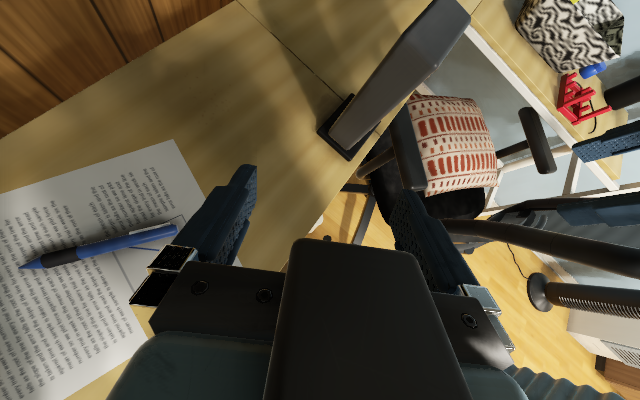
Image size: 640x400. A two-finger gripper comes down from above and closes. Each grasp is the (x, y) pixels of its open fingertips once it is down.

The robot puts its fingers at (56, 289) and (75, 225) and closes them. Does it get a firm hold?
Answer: Yes

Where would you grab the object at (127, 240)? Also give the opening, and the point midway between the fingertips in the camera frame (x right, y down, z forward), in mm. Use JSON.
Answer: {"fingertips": [[102, 229], [109, 263]], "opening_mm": 39, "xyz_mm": [-239, 52, 258]}

